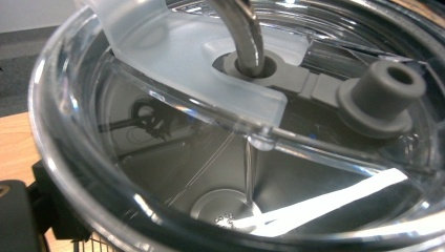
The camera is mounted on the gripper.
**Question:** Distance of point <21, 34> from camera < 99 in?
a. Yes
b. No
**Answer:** a

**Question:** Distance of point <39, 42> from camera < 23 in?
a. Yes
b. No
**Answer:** b

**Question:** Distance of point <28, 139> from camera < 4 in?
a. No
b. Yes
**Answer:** a

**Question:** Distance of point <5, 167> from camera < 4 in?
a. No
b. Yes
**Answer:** a

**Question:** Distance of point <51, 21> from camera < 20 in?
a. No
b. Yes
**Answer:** a

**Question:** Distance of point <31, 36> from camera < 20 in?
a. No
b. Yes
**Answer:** a

